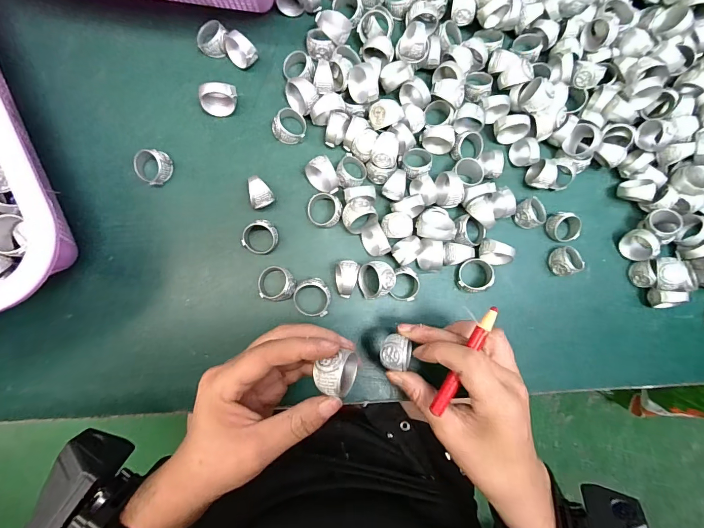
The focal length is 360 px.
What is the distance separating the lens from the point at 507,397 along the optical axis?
20.8 centimetres

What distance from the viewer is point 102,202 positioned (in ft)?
0.896

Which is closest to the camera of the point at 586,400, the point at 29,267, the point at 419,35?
the point at 29,267

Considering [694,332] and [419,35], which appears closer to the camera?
[419,35]

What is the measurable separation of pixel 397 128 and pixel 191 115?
0.165m

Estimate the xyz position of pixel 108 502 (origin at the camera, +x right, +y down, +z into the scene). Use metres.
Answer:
(-0.139, 0.136, 0.207)

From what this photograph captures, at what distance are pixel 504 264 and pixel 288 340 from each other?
19.5 centimetres

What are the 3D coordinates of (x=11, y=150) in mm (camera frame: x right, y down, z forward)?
(-183, -61, 195)

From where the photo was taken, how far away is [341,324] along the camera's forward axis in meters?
0.287

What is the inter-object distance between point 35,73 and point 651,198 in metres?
0.501

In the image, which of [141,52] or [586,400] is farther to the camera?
[586,400]

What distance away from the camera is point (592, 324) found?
0.307 m

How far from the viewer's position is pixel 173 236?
0.916 feet

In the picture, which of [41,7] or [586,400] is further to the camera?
[586,400]

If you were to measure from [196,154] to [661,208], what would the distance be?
381 mm

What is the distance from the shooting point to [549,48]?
31.4 centimetres

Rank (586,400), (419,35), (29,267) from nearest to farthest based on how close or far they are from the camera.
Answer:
(29,267)
(419,35)
(586,400)

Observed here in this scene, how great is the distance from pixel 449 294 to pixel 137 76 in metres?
0.309

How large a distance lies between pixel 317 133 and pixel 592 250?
0.256 m

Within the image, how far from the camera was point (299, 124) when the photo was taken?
11.64 inches

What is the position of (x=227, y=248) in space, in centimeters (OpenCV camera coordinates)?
(-9.7, -1.2, 28.2)

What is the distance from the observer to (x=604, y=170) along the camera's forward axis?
32.0cm

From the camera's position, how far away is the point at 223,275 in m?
0.280
